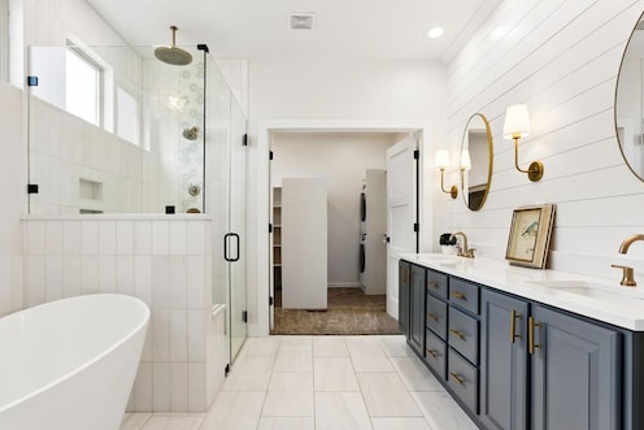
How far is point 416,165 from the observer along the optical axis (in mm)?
3834

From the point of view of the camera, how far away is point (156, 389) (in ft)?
6.66

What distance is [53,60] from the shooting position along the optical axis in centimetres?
233

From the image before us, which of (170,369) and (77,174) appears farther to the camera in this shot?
(77,174)

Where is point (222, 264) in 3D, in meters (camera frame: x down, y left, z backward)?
(0.38, 0.76, -2.68)

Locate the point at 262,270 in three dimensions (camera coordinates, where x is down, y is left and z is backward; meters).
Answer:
(0.57, 0.60, -3.59)

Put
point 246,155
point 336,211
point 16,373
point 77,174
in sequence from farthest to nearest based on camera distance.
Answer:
1. point 336,211
2. point 246,155
3. point 77,174
4. point 16,373

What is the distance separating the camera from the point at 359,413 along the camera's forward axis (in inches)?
80.2

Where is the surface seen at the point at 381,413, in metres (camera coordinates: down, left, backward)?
(1.16, -0.34, -2.04)

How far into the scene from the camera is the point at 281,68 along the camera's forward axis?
3.71 meters

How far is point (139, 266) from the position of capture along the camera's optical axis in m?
2.05

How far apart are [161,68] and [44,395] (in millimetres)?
2338

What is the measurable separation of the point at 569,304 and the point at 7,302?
8.82 ft

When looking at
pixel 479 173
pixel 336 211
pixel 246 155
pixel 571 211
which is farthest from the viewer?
pixel 336 211

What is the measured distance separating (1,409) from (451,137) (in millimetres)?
3711

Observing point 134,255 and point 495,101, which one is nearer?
point 134,255

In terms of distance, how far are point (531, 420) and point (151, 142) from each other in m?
2.85

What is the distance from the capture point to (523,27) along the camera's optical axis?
248 centimetres

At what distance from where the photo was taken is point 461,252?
10.4 feet

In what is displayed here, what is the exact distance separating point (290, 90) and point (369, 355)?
105 inches

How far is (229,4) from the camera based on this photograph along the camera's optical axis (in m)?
2.84

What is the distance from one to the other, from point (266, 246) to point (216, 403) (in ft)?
5.59
